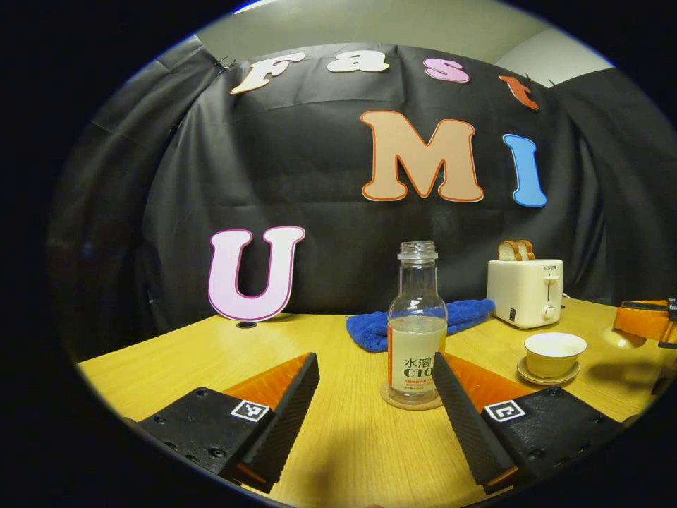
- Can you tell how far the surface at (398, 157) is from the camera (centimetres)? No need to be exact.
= 54
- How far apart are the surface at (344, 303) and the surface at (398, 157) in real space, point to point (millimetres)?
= 470
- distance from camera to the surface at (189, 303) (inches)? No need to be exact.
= 24
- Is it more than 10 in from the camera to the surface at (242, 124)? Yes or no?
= Yes
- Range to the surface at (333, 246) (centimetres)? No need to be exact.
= 59
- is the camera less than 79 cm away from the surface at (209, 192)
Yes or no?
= Yes
